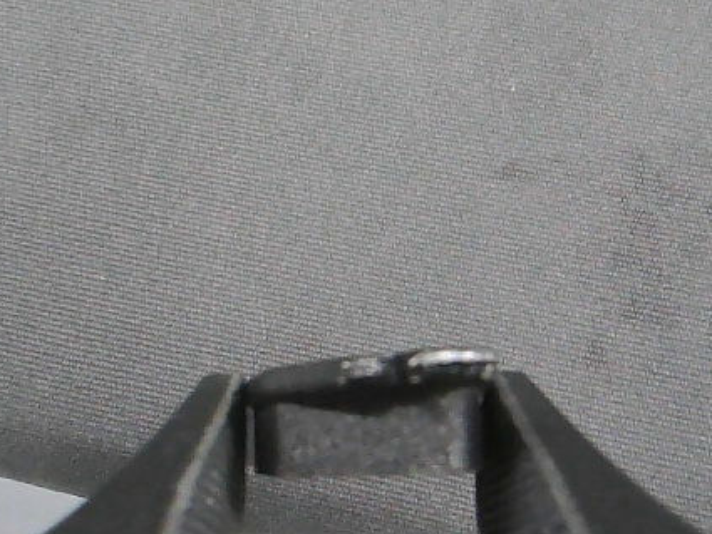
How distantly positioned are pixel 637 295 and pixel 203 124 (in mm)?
160

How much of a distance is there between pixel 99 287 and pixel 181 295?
0.025 metres

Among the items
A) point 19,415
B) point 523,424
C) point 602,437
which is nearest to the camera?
point 523,424

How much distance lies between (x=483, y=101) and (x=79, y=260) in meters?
0.135

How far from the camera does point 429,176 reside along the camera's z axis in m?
0.256

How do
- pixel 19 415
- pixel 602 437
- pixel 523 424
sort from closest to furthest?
1. pixel 523 424
2. pixel 19 415
3. pixel 602 437

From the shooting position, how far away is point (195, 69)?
266mm

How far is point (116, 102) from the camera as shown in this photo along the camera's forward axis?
0.866 feet

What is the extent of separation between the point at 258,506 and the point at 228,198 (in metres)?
0.092

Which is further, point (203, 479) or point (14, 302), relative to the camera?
point (14, 302)

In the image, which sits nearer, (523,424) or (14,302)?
(523,424)

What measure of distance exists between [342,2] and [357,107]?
0.038 metres

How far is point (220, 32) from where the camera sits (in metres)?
0.269

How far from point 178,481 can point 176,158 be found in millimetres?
185

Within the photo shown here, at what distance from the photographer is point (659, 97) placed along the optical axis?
0.262 m

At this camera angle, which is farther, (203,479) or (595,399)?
(595,399)

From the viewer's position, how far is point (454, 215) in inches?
9.98

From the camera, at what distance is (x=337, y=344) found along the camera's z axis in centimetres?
28.6

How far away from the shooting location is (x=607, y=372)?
0.931 feet

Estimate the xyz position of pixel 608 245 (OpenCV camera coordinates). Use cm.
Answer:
(7.7, -0.7, 25.1)

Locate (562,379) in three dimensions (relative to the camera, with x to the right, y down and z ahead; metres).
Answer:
(0.070, 0.038, 0.282)

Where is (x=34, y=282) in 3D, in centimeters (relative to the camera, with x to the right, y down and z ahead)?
(-9.7, 0.4, 25.2)

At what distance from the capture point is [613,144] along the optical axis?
0.259 m
